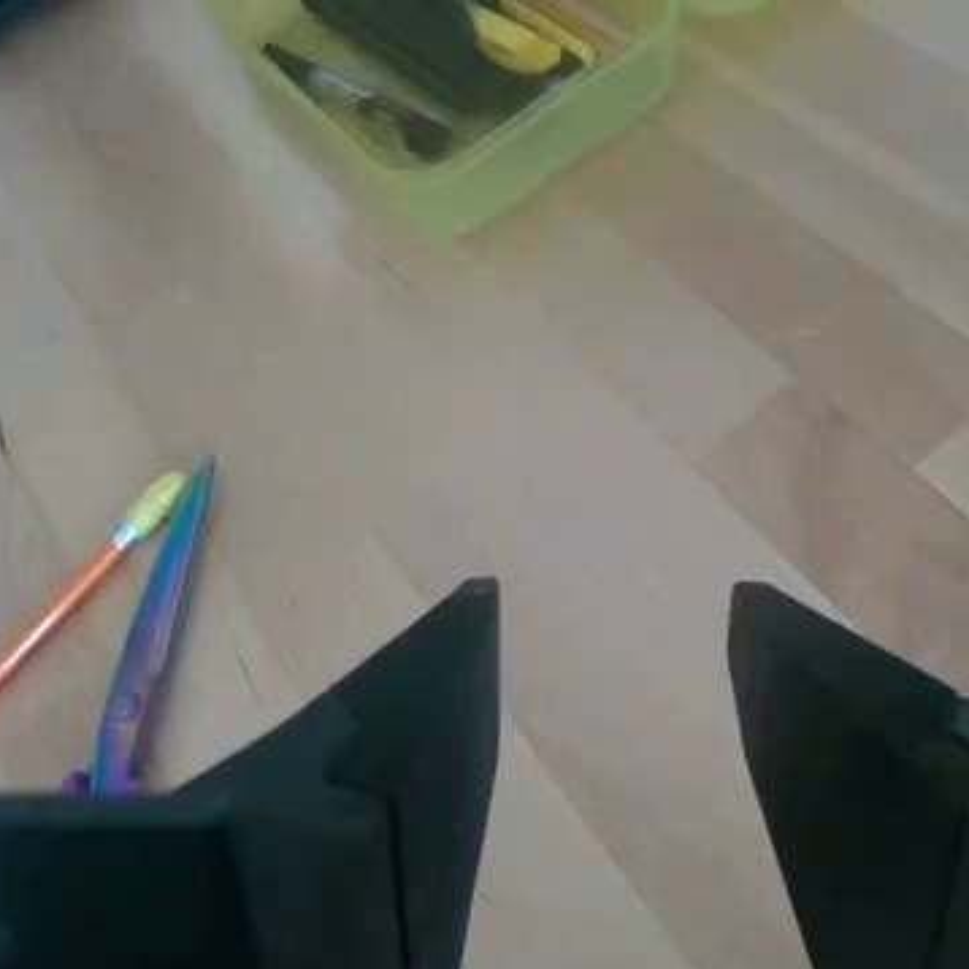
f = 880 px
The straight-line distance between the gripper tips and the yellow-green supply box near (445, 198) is 26.2 centimeters.
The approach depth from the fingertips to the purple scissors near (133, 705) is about 13.5 centimeters.
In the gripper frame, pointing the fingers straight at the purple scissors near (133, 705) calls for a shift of 13.6 centimeters left and 10.5 centimeters down.
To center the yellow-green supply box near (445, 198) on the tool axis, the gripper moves 4.6 centimeters left and 4.0 centimeters up.
